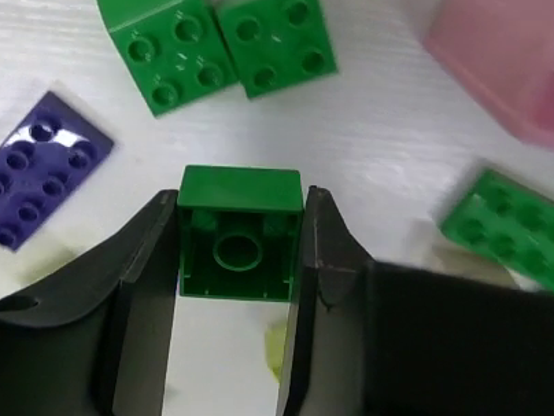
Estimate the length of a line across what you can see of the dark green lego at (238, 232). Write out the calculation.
Physical span: about 3.5 cm
Endpoints: (235, 300), (242, 168)
Span in the image = sqrt((242 - 235)^2 + (300 - 168)^2) = 132 px
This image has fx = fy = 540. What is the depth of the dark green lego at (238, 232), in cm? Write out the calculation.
Distance = focal length * physical span / span in the image = 540 * 3.5 / 132 = 14.3 cm
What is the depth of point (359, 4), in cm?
18.2
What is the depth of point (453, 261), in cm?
22.0
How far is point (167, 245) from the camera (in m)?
0.118
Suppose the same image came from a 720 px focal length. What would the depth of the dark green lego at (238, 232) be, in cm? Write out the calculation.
Distance = focal length * physical span / span in the image = 720 * 3.5 / 132 = 19.1 cm
